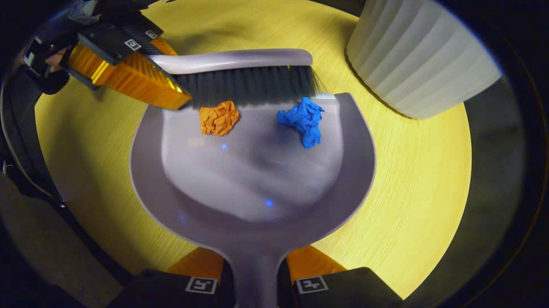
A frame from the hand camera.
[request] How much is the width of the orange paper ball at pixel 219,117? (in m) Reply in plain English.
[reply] Just about 0.041 m.
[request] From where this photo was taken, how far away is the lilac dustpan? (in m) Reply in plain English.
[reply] Close to 0.169 m.
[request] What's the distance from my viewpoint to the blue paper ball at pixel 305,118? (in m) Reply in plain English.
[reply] Estimated at 0.167 m.
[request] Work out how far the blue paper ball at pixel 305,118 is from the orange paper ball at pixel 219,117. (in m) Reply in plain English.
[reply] Straight line: 0.084 m.
